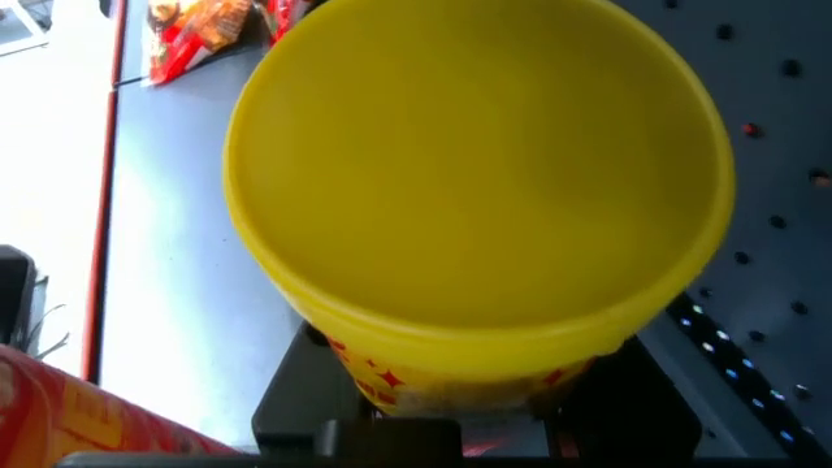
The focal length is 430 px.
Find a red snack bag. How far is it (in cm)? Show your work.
Location: (195, 26)
Edges: (144, 42), (233, 42)
Apparent size = 233 - 144 = 89 px
True size ≈ 9.2 cm
Distance from the camera = focal length × true size / apparent size = 430 × 9.2 / 89 = 44.4 cm
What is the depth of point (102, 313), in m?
0.29
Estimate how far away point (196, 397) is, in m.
0.25
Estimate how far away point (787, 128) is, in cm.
13.8
